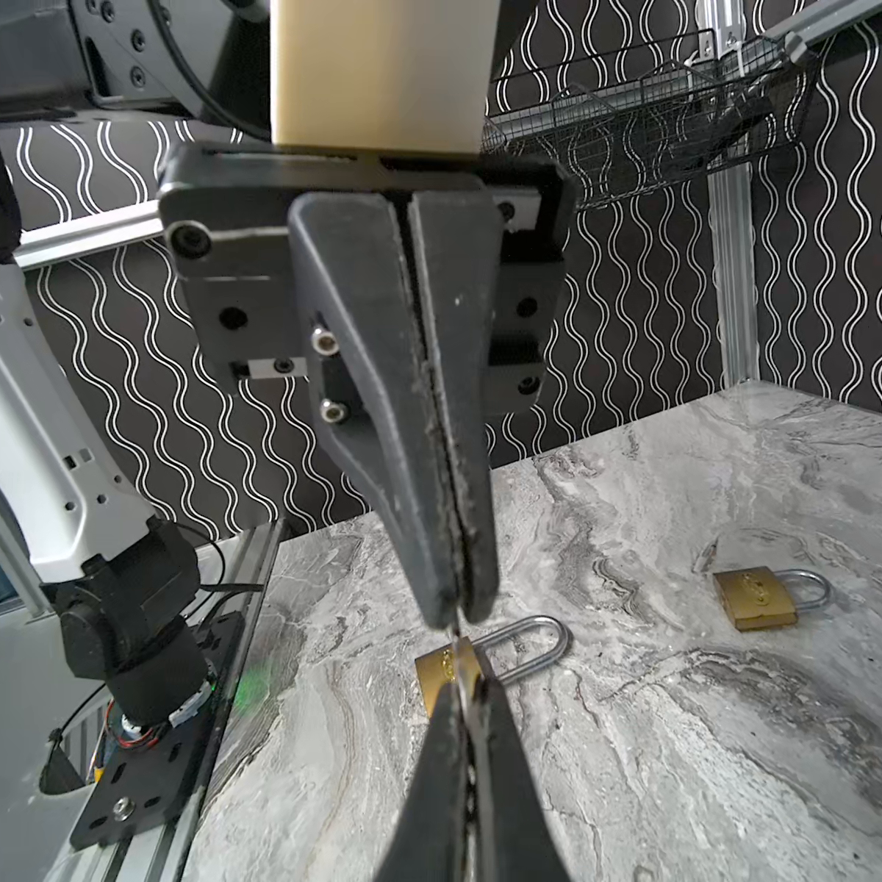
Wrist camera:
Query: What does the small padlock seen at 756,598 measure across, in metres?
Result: About 0.038 m.
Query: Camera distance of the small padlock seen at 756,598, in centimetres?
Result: About 34.7 cm.
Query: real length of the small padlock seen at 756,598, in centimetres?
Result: About 8.2 cm.
